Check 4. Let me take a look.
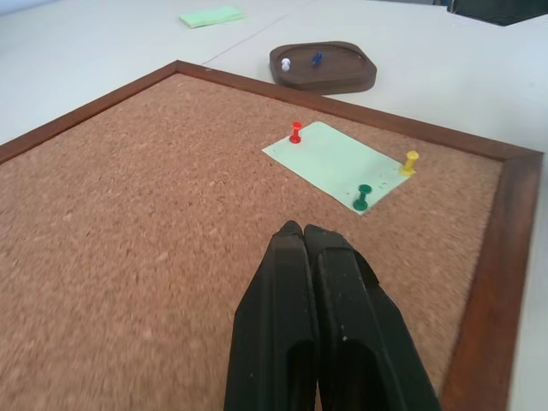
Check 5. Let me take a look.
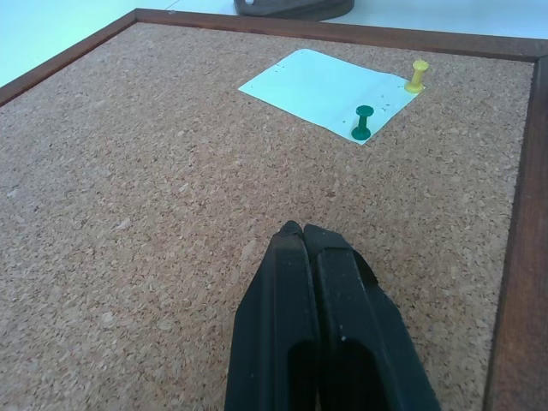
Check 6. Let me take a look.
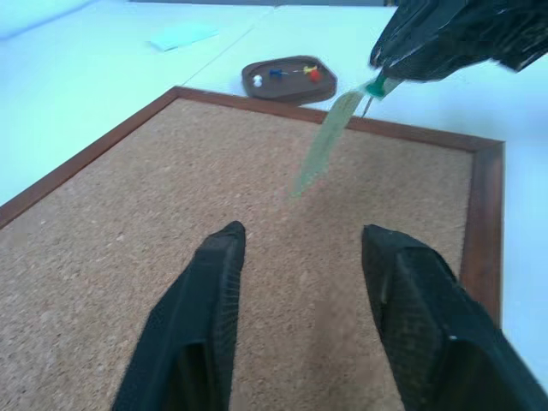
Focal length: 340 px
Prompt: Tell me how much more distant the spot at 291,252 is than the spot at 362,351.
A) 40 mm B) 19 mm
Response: A

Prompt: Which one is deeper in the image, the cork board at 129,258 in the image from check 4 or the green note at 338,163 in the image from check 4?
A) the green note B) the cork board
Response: A

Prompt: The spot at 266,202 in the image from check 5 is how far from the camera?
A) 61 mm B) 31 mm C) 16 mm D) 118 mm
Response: D

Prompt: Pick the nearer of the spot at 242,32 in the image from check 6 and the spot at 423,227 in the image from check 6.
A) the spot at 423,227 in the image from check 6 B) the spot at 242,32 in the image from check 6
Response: A

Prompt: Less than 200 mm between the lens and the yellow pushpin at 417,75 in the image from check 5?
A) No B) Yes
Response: B

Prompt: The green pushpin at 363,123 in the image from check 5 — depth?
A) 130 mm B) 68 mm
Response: A

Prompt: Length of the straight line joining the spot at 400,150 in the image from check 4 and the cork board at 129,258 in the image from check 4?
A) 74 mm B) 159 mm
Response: B

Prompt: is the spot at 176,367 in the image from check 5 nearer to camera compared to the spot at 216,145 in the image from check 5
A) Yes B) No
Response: A

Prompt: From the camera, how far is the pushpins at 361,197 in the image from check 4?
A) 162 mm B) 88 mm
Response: A

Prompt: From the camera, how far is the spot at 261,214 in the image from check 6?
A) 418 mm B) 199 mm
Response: B

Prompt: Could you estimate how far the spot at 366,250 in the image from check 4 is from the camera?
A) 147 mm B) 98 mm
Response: A

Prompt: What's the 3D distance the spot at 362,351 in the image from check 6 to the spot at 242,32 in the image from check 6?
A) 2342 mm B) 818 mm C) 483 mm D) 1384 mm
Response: C

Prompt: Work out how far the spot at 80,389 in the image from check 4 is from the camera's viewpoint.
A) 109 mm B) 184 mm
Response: A

